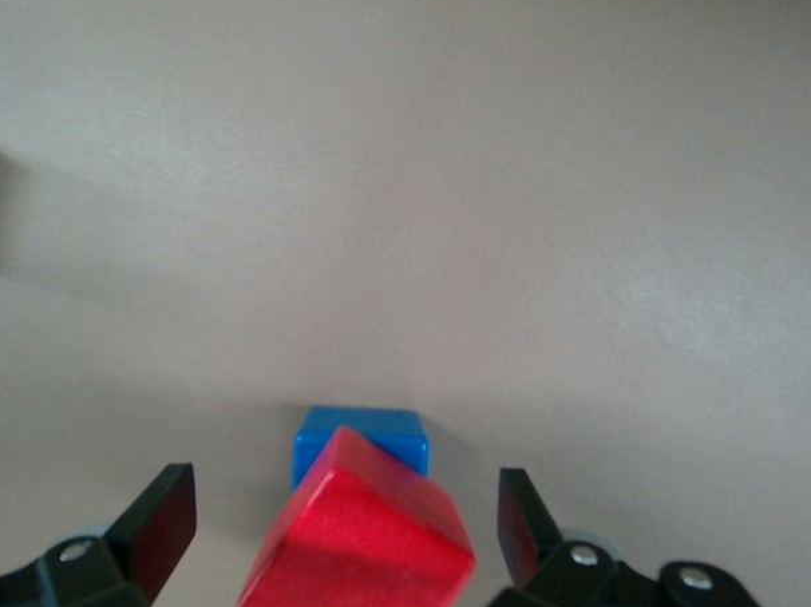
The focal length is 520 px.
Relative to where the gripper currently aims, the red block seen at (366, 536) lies 0.5 centimetres to the right and 0.2 centimetres down.
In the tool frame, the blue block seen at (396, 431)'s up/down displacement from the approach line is 0.2 centimetres up.
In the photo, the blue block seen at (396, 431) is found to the right of the gripper.
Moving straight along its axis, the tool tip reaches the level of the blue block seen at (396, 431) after 3.6 centimetres.
